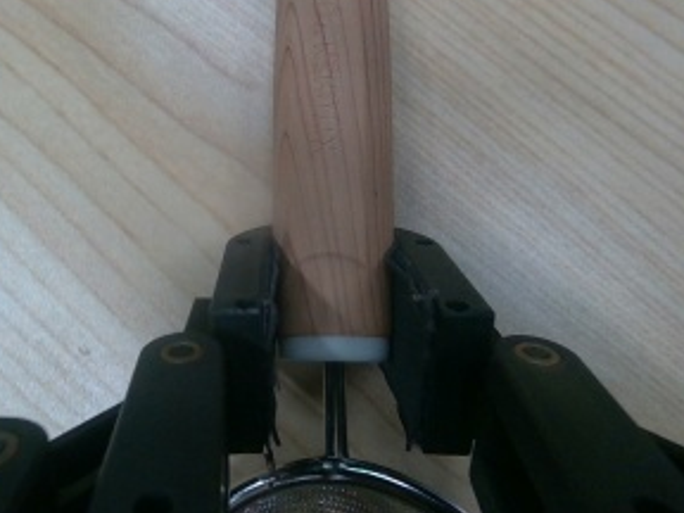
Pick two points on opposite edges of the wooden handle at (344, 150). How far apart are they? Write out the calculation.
Real size ~ 2.0 cm
Edge pixels: (276, 150), (390, 150)
Size in the image = 390 - 276 = 114 px
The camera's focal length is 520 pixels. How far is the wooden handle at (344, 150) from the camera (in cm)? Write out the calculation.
Distance = focal length * real size / size in the image = 520 * 2.0 / 114 = 9.1 cm
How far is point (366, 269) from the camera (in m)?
0.09
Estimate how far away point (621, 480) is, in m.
0.05
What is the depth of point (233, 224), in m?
0.11
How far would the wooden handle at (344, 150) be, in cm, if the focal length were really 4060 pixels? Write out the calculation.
Distance = focal length * real size / size in the image = 4060 * 2.0 / 114 = 71.2 cm
